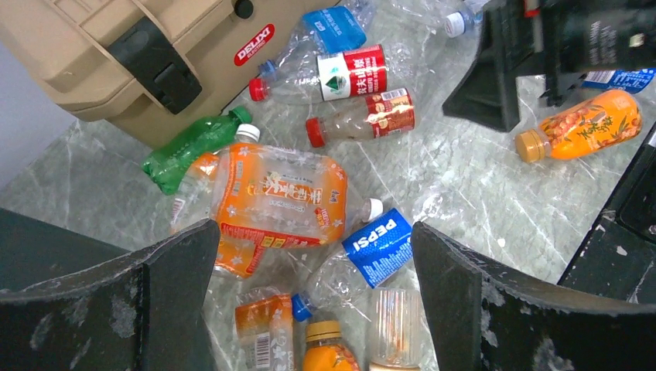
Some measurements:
How far is the orange-label bottle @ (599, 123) from the closed-fingertip point along each camera axis (x right, y down, z forward)? Report x, y, z in meters, measured from the fingertips. Answer: 0.313, -0.090, 0.222
